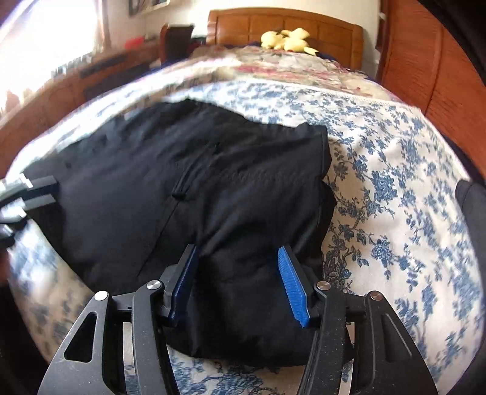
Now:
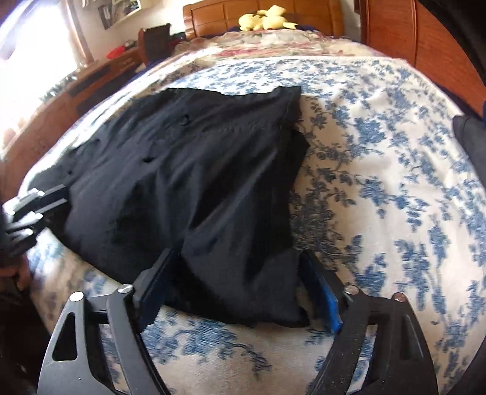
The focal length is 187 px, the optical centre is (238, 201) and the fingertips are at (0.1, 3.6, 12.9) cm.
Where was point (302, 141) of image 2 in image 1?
[332, 196]
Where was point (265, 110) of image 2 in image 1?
[301, 156]
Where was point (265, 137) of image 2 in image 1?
[308, 194]
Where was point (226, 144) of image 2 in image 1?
[270, 197]
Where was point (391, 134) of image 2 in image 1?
[402, 192]
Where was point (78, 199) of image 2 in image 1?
[76, 204]
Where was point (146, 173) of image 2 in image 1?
[176, 209]
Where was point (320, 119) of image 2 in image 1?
[342, 169]
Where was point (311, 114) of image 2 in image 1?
[334, 161]
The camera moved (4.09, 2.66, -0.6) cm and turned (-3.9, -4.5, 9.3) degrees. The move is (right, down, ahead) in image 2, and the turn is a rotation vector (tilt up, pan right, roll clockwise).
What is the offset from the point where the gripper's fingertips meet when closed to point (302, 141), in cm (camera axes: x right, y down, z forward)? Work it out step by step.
Same point in image 1: (332, 196)
Lens distortion: too large to triangulate
Depth ≈ 17.6 cm
Right of the camera ≈ 6.6 cm
Down from the camera ≈ -6.1 cm
From the fingertips = (right, down, depth) - fingertips = (6.6, -6.1, 17.6) - (0.1, 3.6, 12.9) = (6.5, -9.7, 4.7) cm
Is that point where the fingertips would close? no
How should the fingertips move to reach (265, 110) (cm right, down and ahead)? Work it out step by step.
Same point in image 1: (301, 156)
Lens distortion: small
Corrected for the turn = (301, 156) rotated by (3.9, 4.5, -9.3) degrees = (310, 129)
Shift in x = 310 - 265 = 45 px
Pixels from centre = 310 - 238 = 72 px
Depth = (focal length · move right - pixels from centre · move ahead) / shift = (187 · 4.09 - 72 · (-0.6)) / 45 = (764.83 - (-43.2)) / 45 = 808.03 / 45 = 18.0 cm
Right of the camera ≈ 2.9 cm
Down from the camera ≈ -9.6 cm
From the fingertips = (right, down, depth) - fingertips = (2.9, -9.6, 18.0) - (0.1, 3.6, 12.9) = (2.8, -13.2, 5.1) cm
Is that point where the fingertips would close? no
